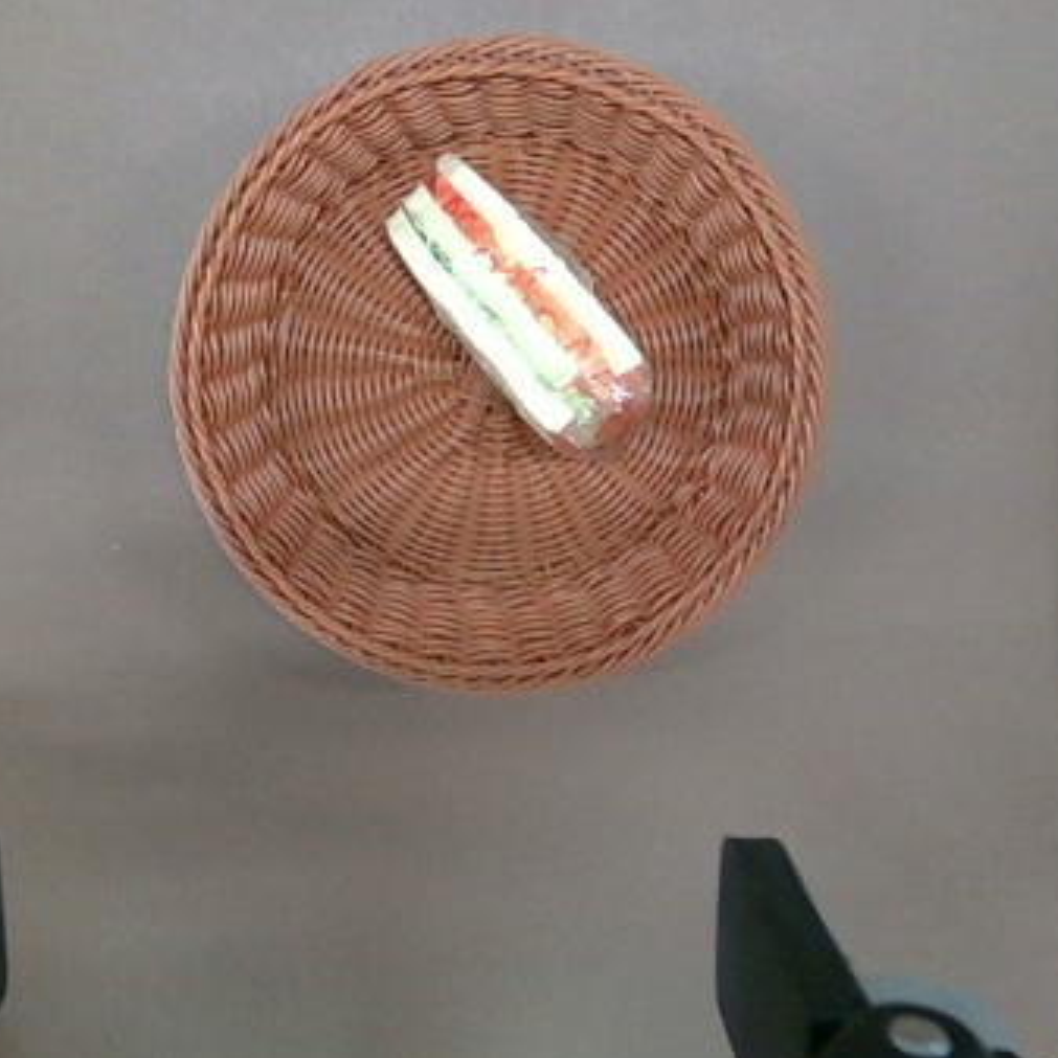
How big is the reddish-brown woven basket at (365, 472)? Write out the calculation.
Physical size: about 29.3 cm
Edges: (499, 39), (499, 689)
Apparent size = 689 - 39 = 650 px
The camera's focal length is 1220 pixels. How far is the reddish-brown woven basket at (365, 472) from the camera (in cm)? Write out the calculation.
Depth = focal length * physical size / apparent size = 1220 * 29.3 / 650 = 55.0 cm
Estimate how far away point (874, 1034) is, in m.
0.10
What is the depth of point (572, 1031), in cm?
66.1
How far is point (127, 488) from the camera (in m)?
0.61
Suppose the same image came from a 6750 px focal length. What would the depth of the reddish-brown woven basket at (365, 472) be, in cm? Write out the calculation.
Depth = focal length * physical size / apparent size = 6750 * 29.3 / 650 = 304.3 cm
